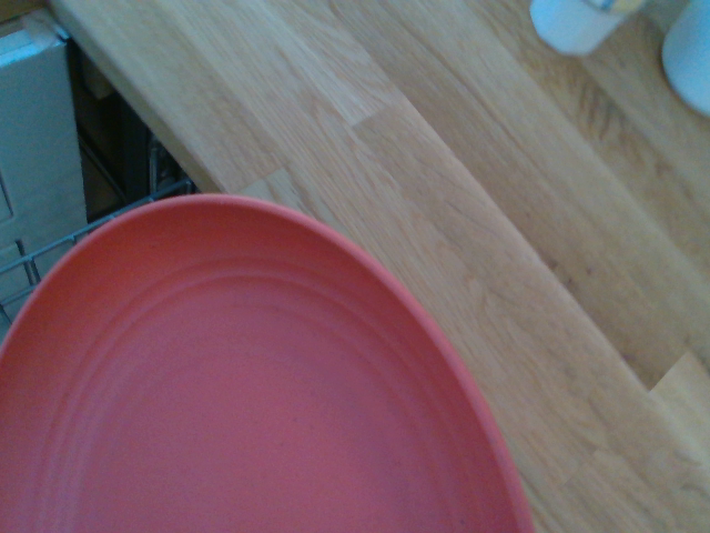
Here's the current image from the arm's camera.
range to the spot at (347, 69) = 0.425m
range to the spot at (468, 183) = 0.415m
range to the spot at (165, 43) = 0.397m
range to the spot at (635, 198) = 0.447m
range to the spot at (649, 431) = 0.380m
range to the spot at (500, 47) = 0.469m
